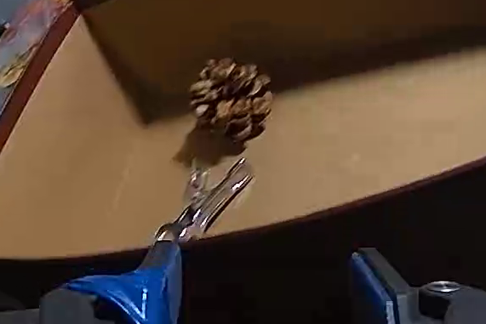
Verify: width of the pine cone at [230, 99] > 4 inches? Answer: no
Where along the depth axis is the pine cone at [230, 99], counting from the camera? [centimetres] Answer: ~38.9 centimetres
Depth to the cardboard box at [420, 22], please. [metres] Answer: ~0.378 metres
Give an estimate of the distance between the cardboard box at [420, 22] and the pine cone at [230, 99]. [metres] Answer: ~0.125 metres
